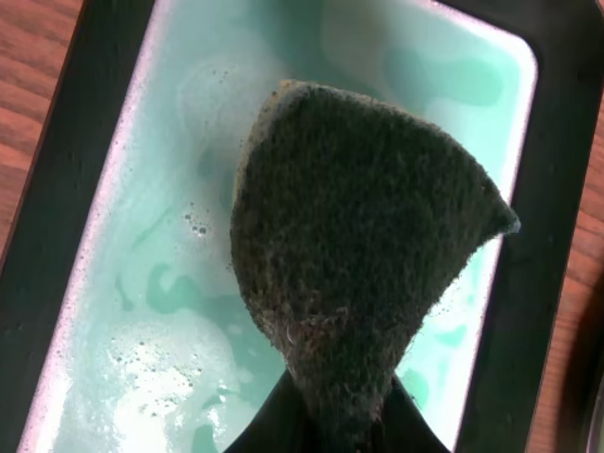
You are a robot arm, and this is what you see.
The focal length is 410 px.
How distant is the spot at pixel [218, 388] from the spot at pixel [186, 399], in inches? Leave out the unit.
0.5
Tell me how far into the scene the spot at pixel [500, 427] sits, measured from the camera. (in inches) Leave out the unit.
6.5
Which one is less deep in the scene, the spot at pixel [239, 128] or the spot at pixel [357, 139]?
spot at pixel [357, 139]
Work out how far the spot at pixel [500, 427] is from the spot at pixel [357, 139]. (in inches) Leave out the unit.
6.1
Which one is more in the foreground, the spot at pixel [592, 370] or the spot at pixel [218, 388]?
spot at pixel [218, 388]
